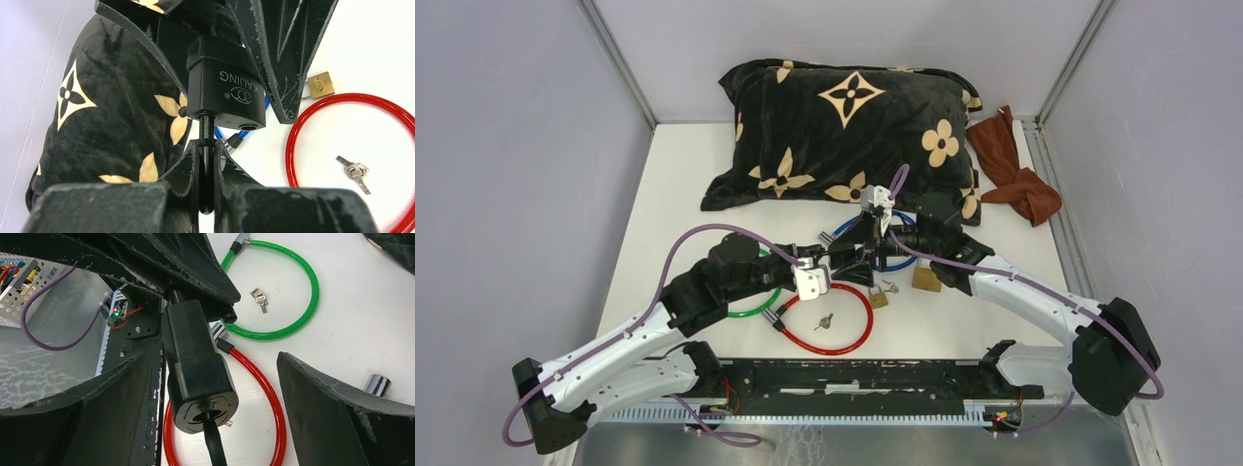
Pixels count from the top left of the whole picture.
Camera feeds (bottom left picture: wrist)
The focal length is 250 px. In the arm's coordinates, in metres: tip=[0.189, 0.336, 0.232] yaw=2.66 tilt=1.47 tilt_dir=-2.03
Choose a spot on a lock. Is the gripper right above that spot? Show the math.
Lock: pixel (197, 362)
Going straight down, the gripper lands at: (212, 357)
Offset right in the image ≈ 0.005 m (as if seen from straight overhead; perspective puts the point's pixel left of the landing spot)
Offset up in the image ≈ -0.027 m
Image right, in the arm's axes = (cos(yaw), sin(yaw)) = (cos(2.66), sin(2.66)) = (-0.886, 0.463)
Image up, in the arm's axes = (-sin(yaw), cos(yaw)) = (-0.463, -0.886)
Move = offset right × image right + offset up × image up = 0.005 × (-0.886, 0.463) + (-0.027) × (-0.463, -0.886) = (0.008, 0.026) m
Target = tip + move = (0.189, 0.336) + (0.008, 0.026) = (0.197, 0.362) m
Length of the move = √(0.008² + 0.026²) = 0.027 m
Lined up (within 0.02 m)? 0.027 ≥ 0.02, so no
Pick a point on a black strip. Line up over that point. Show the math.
Black strip: pixel (214, 443)
Going straight down, the gripper lands at: (212, 357)
Offset right in the image ≈ 0.008 m
Offset up in the image ≈ -0.052 m
Image right, in the arm's axes = (cos(yaw), sin(yaw)) = (cos(2.66), sin(2.66)) = (-0.886, 0.463)
Image up, in the arm's axes = (-sin(yaw), cos(yaw)) = (-0.463, -0.886)
Move = offset right × image right + offset up × image up = 0.008 × (-0.886, 0.463) + (-0.052) × (-0.463, -0.886) = (0.017, 0.050) m
Target = tip + move = (0.189, 0.336) + (0.017, 0.050) = (0.206, 0.386) m
Length of the move = √(0.017² + 0.050²) = 0.053 m
Lined up to begin with (within 0.02 m)? 0.053 ≥ 0.02, so no
